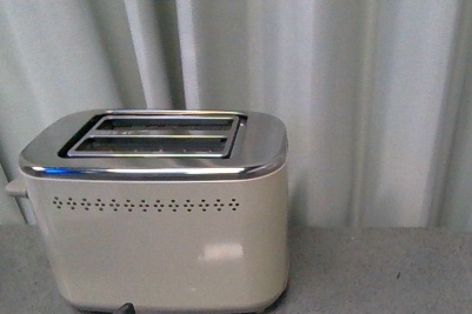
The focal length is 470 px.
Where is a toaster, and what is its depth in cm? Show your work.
Location: (159, 205)
Opposite edges: (34, 214), (286, 214)
Size in pixels = 286 - 34 = 252 px
Physical size: about 23.6 cm
Depth = focal length * physical size / size in pixels = 470 * 23.6 / 252 = 44.0 cm
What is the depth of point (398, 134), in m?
0.616
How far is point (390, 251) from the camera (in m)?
0.610
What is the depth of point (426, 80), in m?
0.558
